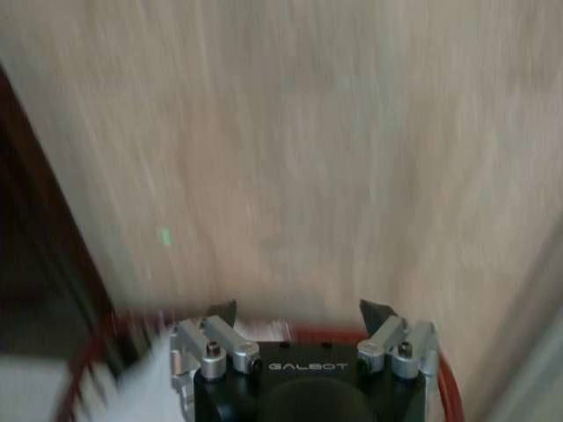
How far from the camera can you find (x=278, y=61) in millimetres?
236

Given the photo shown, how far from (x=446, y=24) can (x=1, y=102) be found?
386 millimetres

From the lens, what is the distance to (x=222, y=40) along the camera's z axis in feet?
0.76

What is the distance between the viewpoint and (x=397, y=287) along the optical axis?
318 mm

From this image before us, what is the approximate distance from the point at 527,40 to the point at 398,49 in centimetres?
8.9

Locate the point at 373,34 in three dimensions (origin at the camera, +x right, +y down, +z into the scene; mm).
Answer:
(70, -105, 220)

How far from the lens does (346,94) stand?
24.1 centimetres

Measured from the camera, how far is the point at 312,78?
0.24 metres

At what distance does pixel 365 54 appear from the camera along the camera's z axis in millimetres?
226

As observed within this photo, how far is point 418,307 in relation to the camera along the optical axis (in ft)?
1.06

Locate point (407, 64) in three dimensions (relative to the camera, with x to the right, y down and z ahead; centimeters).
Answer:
(9.9, -9.0, 22.6)

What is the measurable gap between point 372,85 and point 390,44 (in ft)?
0.09

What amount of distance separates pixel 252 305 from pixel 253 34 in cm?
23.3

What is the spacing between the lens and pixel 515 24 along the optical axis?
205 millimetres

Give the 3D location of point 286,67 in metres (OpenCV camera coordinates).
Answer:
(0.002, -0.092, 0.237)

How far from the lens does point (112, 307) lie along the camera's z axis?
376mm
